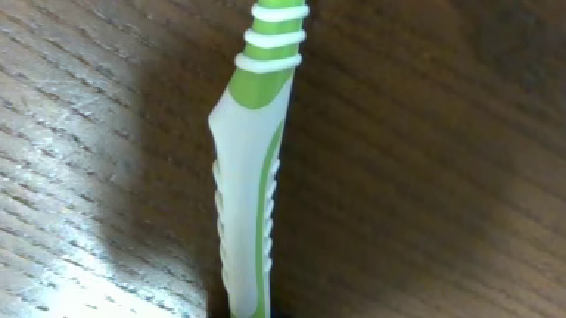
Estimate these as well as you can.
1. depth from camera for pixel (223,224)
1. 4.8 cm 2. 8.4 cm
2. 8.4 cm
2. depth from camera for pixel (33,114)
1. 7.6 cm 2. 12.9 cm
1. 7.6 cm
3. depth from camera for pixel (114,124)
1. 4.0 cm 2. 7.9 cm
2. 7.9 cm
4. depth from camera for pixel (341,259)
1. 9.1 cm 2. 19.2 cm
1. 9.1 cm
